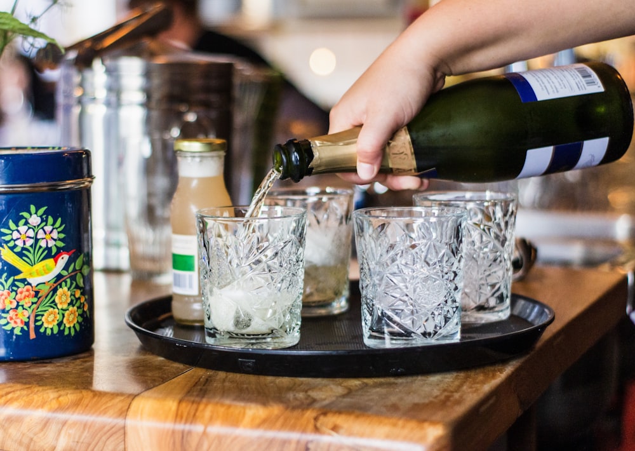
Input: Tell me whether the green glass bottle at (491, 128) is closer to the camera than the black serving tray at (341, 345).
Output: Nope.
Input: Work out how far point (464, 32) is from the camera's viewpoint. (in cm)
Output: 104.1 centimetres.
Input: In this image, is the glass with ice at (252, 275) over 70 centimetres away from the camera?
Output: Yep.
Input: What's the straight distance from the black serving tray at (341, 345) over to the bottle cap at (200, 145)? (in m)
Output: 0.223 metres.
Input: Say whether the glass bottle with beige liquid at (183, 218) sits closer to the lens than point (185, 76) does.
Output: Yep.
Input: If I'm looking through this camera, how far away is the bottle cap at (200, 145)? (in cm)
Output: 105.4 centimetres.
